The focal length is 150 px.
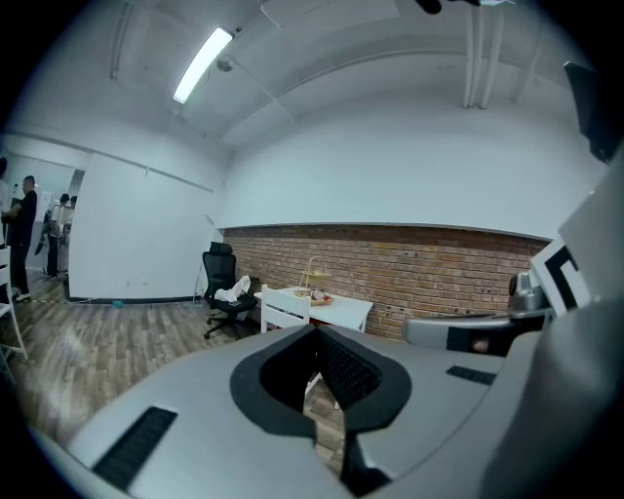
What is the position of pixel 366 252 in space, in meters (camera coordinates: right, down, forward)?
(0.457, 0.006, 1.247)

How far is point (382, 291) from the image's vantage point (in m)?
1.144

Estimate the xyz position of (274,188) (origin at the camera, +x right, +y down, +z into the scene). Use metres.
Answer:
(-0.495, -0.803, 1.739)

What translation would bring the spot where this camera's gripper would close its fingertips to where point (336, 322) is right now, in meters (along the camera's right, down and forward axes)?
(0.114, 0.316, 0.621)

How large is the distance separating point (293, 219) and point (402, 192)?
3.438 feet

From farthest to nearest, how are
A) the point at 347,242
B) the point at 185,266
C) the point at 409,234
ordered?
the point at 185,266, the point at 347,242, the point at 409,234

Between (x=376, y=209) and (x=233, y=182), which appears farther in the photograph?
(x=233, y=182)

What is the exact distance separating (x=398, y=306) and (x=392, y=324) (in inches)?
6.20

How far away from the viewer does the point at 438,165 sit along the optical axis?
0.868 metres

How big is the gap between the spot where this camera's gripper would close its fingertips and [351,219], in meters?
1.195

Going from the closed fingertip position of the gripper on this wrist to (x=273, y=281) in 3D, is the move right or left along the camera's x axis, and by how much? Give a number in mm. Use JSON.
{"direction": "left", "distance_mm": 502}

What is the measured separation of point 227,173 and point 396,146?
9.682 feet

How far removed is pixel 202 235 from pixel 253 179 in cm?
137.5

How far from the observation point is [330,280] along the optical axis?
139.1cm

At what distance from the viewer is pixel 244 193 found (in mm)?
2087

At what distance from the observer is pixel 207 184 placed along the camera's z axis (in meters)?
2.217

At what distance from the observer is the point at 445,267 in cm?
91.6

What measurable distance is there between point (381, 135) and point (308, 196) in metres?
0.945

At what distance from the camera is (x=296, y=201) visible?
1.532 metres

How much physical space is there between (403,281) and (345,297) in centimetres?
51.1

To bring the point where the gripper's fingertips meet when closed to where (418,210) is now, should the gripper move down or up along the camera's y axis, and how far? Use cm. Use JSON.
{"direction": "up", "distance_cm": 37.1}

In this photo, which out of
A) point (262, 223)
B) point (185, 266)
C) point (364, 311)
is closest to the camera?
point (364, 311)

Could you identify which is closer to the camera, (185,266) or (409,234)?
(409,234)

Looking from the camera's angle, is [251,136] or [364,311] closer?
[364,311]

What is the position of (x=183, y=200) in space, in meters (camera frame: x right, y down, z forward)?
(-2.169, -0.870, 1.917)

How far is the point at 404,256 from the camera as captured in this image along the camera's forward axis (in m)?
1.086

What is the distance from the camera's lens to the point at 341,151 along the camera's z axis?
131.6 cm
